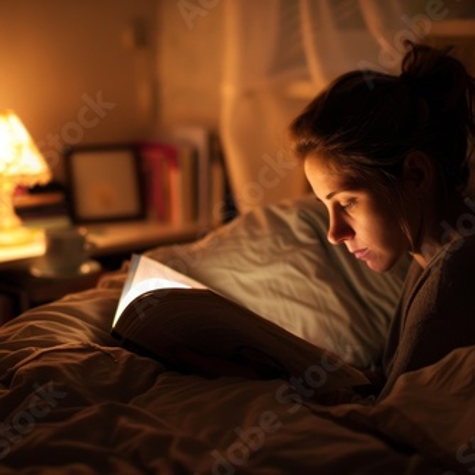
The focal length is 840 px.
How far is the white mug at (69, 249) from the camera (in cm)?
218.0
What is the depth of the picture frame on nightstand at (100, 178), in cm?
274.6
